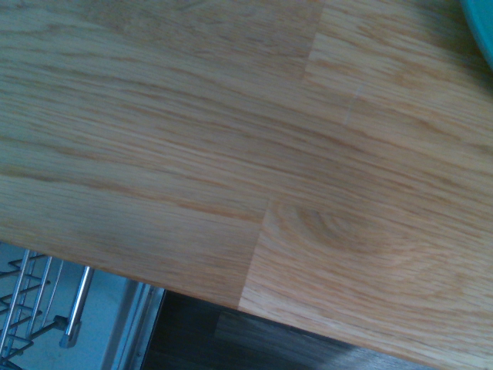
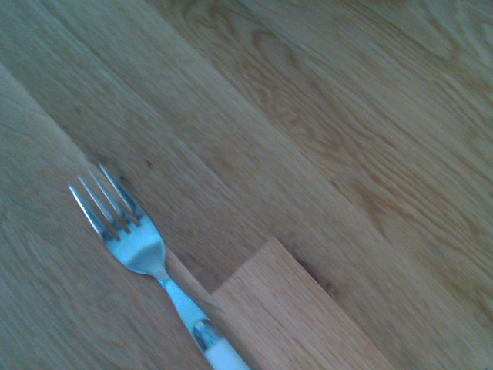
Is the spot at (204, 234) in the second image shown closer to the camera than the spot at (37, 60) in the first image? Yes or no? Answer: No
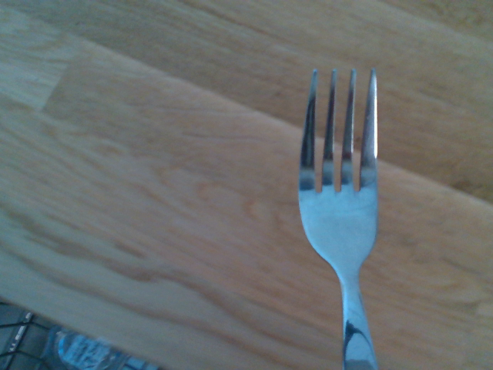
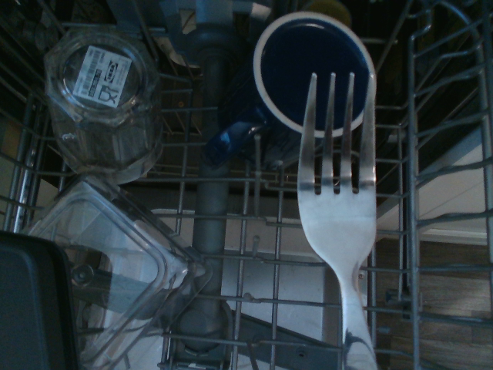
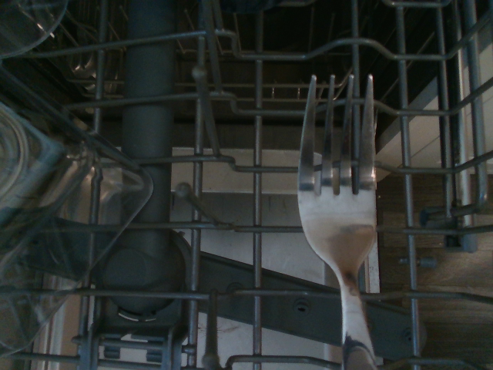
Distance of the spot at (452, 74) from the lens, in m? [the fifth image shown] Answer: 0.269 m
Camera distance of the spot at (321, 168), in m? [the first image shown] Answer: 0.226 m
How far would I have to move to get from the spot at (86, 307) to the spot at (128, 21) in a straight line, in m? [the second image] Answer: 0.186 m
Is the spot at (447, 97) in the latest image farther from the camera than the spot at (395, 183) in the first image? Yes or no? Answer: Yes
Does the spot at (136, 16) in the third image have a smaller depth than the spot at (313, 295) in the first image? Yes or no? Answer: No
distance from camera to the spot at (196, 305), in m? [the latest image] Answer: 0.223 m
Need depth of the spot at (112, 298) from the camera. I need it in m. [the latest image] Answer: 0.235 m
